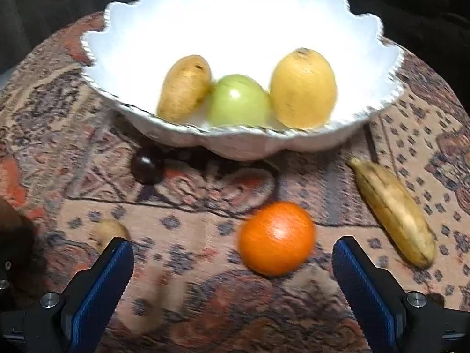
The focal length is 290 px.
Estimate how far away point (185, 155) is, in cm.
22.3
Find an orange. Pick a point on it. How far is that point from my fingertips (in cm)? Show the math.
Where the fingertips would meet: pixel (234, 239), depth ~ 12.9 cm
Orange: pixel (275, 240), depth ~ 14.3 cm
Ahead = object depth - fingertip depth = 14.3 - 12.9 = 1.4 cm
Right of the fingertips ~ 2.2 cm
Down from the fingertips ~ 0.5 cm
Straight-line distance = sqrt(ahead**2 + right**2 + down**2) = sqrt(1.4**2 + 2.2**2 + 0.5**2) = 2.7 cm
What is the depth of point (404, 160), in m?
0.226
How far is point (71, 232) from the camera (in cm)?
17.6
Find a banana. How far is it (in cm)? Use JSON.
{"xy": [390, 202], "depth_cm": 17.6}
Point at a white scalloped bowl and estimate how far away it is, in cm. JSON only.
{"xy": [242, 22], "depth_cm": 32.3}
